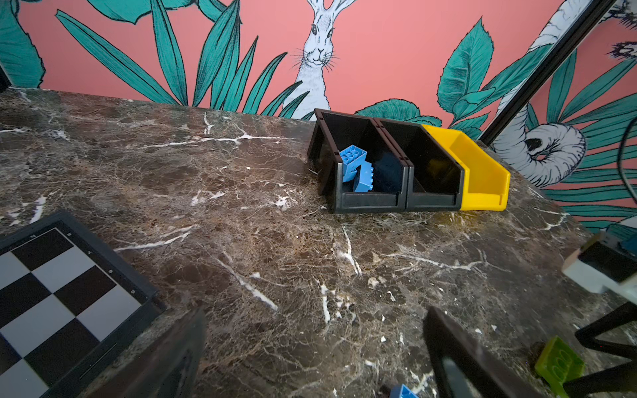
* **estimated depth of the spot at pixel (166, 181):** 0.305 m
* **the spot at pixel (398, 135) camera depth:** 0.466 m
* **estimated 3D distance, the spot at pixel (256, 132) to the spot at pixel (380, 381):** 0.398 m
